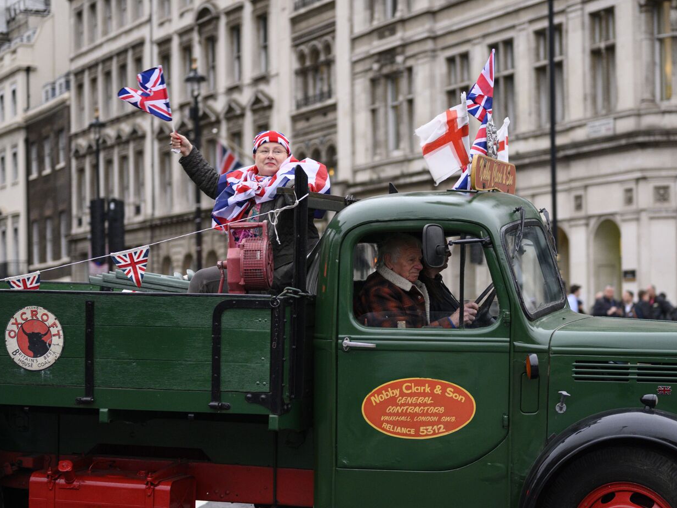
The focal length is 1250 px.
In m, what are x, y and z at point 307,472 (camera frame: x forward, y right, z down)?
(6.78, -0.17, 1.18)

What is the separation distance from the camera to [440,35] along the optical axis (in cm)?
3656

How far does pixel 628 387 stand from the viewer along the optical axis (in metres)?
6.28

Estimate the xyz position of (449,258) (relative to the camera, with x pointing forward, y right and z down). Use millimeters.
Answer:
(6556, 587, 22)

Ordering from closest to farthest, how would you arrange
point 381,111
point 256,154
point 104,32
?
point 256,154 < point 381,111 < point 104,32

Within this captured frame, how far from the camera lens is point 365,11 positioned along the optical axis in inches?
1596

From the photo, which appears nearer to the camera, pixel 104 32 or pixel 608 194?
pixel 608 194

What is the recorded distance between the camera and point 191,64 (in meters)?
52.3

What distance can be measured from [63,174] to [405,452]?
58.7m

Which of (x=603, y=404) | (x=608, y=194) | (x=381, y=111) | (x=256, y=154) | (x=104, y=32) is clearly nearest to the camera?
(x=603, y=404)

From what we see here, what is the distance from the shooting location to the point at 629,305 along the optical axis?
26.2 meters

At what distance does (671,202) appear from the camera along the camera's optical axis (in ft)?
96.4

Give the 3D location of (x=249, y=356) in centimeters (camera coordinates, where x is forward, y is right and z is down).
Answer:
(636, -45, 52)

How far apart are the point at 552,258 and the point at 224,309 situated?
6.77ft

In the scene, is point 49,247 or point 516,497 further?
point 49,247

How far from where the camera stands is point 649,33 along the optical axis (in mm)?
29783

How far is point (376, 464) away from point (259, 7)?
42.6 m

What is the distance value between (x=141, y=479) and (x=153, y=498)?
0.17m

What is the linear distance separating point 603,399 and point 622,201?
24718 mm

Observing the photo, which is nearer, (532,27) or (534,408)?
(534,408)

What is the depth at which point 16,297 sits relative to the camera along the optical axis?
672 cm

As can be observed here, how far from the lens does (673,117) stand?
2948 cm

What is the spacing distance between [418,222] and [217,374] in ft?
4.30
